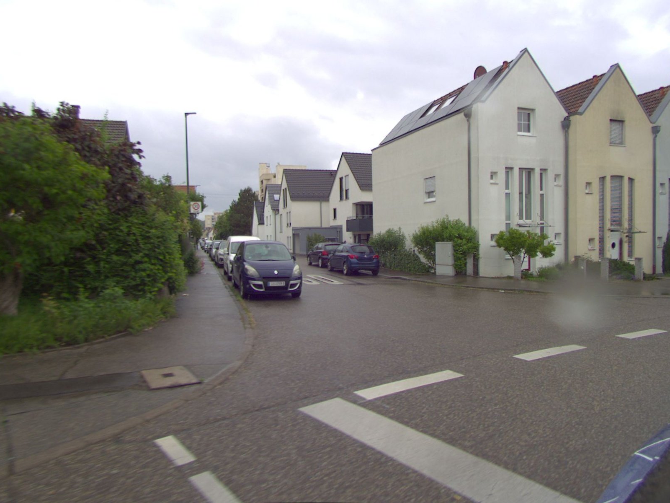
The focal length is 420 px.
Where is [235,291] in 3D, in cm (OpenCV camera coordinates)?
(-303, 115, 1244)

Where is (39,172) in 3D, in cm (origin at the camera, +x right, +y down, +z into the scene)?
(-407, -104, 552)

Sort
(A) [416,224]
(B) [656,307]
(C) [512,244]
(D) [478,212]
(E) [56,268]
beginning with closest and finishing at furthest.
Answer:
(E) [56,268] → (B) [656,307] → (C) [512,244] → (D) [478,212] → (A) [416,224]

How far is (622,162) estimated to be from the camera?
21280 mm

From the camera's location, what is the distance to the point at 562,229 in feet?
68.1

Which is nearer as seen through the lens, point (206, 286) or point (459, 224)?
point (206, 286)

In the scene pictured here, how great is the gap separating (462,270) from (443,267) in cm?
87

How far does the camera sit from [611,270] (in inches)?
758

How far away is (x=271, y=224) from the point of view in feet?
191

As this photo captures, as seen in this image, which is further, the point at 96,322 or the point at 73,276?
the point at 73,276

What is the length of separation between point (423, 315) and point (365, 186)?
28583mm

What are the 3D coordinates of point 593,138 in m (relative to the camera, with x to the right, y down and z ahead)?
(12.30, -5.22, 20.47)

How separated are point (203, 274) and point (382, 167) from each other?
552 inches

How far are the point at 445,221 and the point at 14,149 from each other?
1691 cm

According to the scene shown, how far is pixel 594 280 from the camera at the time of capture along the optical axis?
58.2 feet

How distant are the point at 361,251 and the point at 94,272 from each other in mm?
13245

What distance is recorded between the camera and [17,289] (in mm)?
6433

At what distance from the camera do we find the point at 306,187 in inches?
1860

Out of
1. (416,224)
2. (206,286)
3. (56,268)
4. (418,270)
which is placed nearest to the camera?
(56,268)

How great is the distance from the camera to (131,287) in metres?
8.13

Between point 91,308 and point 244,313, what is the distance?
9.55 feet

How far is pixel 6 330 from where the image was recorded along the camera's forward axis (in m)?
5.37

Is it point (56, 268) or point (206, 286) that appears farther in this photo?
point (206, 286)
